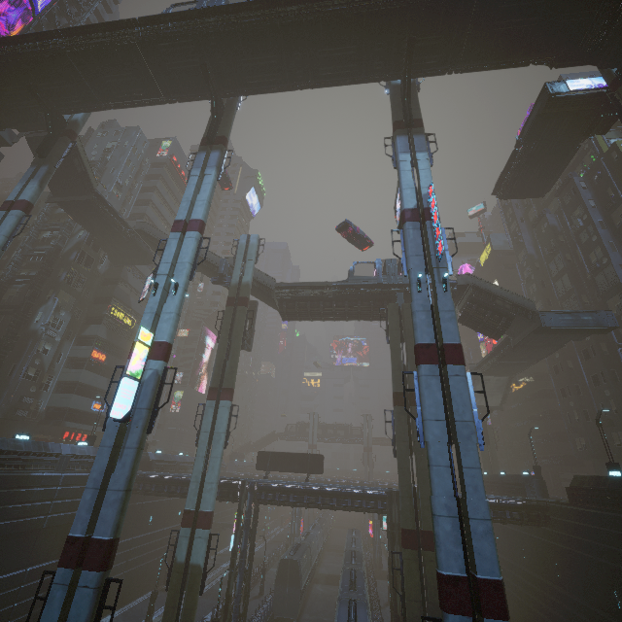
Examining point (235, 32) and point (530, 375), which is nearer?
point (235, 32)

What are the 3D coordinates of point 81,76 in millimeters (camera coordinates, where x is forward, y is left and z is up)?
(25734, 19019, 19421)

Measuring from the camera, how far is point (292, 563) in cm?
3275

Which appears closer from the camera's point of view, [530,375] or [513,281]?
[530,375]

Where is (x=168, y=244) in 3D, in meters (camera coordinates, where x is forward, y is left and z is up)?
(20.64, 9.45, 4.42)

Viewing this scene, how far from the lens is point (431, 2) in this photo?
2052 cm

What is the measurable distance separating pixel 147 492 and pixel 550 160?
5102cm

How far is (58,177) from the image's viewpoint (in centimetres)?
3303

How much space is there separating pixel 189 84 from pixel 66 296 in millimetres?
28341

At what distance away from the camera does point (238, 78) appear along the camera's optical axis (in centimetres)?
2519

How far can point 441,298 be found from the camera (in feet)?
54.0

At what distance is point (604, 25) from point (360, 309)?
85.6ft

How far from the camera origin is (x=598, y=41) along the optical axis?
69.7 ft

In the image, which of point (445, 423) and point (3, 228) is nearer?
point (445, 423)

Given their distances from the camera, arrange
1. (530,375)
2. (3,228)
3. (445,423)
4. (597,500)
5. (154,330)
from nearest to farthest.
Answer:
(445,423)
(154,330)
(597,500)
(3,228)
(530,375)

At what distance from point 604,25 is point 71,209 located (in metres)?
49.6

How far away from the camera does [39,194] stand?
84.6 feet

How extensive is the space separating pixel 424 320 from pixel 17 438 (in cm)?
3030

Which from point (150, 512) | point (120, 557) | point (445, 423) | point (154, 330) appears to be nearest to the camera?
point (445, 423)

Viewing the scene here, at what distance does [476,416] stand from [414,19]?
25807 millimetres

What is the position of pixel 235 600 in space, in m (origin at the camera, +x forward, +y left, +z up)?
(25.95, 6.29, -24.13)

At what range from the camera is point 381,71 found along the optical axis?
79.4ft

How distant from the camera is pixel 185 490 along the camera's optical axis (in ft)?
99.4
